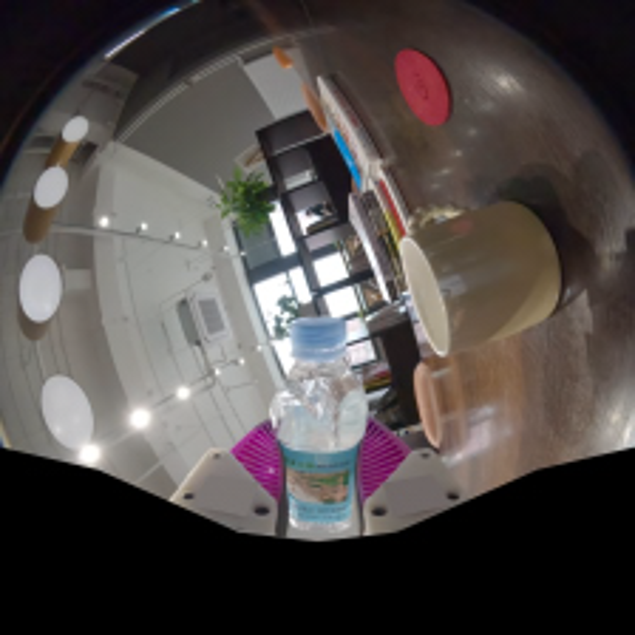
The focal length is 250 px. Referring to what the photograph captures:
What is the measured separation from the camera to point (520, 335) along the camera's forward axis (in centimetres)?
16.5

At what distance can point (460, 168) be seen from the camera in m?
0.17

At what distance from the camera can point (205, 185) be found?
4412 millimetres

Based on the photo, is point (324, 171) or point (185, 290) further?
point (185, 290)

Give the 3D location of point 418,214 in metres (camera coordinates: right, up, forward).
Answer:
(0.085, 0.087, 0.186)

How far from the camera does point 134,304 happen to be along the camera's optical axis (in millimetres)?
3226

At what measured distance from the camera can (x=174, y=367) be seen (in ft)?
12.46

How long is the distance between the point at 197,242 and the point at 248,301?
6.727 feet

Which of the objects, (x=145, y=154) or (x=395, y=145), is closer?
(x=395, y=145)

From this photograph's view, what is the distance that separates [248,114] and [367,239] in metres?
3.93

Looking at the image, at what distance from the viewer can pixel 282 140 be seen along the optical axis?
5.878 feet

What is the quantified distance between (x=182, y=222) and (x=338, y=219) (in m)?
4.98

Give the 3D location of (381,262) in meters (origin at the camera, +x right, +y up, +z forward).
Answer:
(0.124, 0.108, 0.472)

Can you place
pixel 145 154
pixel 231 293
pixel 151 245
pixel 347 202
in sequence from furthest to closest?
1. pixel 231 293
2. pixel 151 245
3. pixel 145 154
4. pixel 347 202

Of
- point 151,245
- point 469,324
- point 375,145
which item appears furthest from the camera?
point 151,245

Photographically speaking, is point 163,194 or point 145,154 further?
point 163,194

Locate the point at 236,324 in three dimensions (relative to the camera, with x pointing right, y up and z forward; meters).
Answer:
(-2.125, -0.205, 6.223)

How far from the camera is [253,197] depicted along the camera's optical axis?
1.72 m

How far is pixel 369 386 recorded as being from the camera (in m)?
1.65

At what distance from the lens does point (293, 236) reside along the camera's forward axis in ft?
5.35

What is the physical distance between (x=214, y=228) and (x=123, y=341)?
4360 mm

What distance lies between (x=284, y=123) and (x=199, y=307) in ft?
9.25

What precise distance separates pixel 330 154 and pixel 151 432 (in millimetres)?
3574
